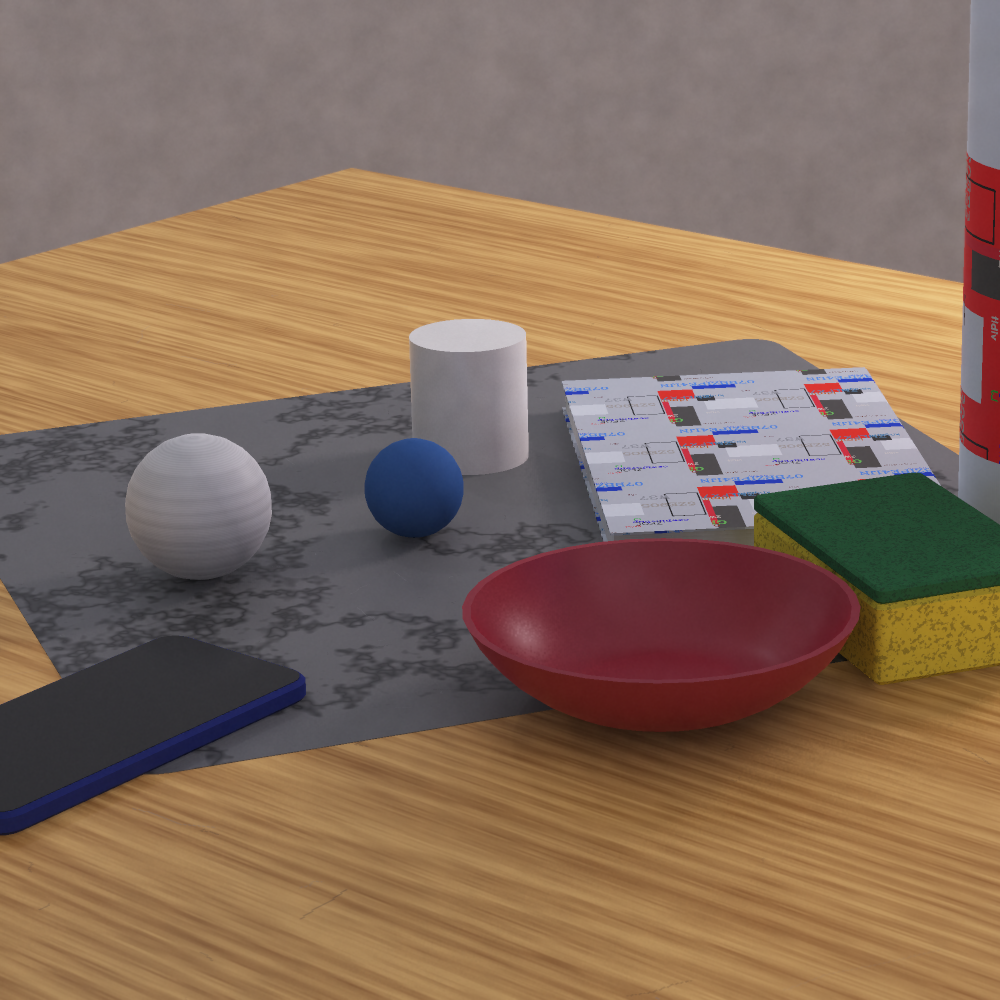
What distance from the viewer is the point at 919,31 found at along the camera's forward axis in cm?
435.1

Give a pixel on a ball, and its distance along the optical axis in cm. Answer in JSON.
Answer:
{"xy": [414, 487], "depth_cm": 125.1}

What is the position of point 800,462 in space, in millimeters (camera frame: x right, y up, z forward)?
(124, 15, 1309)

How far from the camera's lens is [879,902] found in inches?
37.81

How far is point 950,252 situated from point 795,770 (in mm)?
3482

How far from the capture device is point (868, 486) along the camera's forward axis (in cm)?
120.7

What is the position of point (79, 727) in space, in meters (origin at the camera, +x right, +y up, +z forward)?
(-0.143, -0.077, 1.079)

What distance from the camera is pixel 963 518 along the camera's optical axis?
1.171 metres

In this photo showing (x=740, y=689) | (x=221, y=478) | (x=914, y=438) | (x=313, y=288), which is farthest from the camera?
(x=313, y=288)

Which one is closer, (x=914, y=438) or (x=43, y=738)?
(x=43, y=738)

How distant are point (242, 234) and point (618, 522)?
0.552m

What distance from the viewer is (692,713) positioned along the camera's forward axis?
1.053 meters

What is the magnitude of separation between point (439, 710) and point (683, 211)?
10.848ft

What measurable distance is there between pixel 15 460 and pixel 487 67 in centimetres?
293.1

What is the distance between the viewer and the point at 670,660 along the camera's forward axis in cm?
113.5

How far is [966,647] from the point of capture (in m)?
1.124

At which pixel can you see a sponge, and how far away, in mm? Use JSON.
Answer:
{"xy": [898, 570], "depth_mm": 1121}

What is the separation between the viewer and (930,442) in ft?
4.502

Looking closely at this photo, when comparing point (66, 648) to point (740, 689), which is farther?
point (66, 648)
